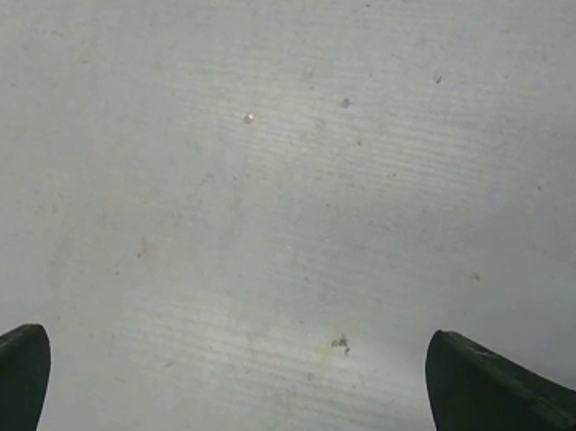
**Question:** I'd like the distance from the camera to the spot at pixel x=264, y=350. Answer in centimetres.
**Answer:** About 27.2cm

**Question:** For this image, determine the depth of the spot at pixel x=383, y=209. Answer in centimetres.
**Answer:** About 26.1cm

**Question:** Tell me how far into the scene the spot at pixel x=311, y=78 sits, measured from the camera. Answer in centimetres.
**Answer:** About 27.1cm

